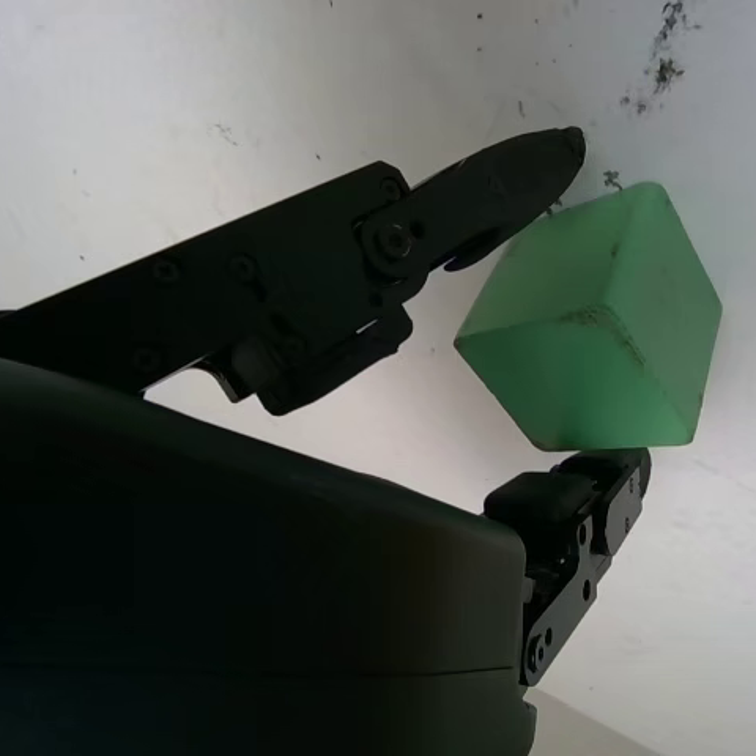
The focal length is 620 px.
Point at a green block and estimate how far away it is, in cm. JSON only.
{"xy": [594, 323], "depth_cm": 13.6}
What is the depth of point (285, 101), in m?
0.19
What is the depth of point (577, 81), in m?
0.15
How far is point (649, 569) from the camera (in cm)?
32.1
